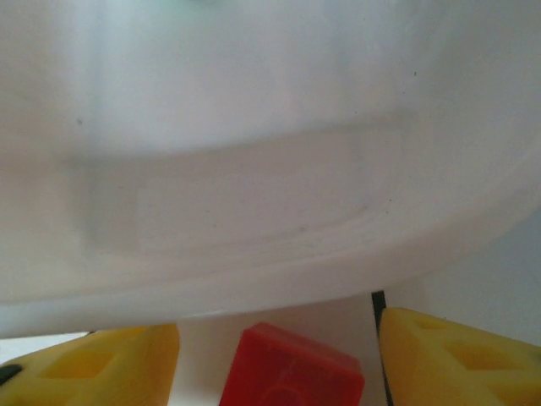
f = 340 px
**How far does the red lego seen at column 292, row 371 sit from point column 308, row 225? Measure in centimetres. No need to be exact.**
5 cm.

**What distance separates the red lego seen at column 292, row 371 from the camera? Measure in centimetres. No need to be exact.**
8 cm.

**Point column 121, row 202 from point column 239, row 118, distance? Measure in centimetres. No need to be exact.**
5 cm.

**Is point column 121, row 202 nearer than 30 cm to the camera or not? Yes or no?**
Yes.

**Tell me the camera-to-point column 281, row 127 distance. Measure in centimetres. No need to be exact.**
12 cm.

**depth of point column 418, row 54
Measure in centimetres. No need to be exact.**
11 cm.

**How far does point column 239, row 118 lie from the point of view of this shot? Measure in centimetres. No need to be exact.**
12 cm.

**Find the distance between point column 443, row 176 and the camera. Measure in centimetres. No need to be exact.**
10 cm.

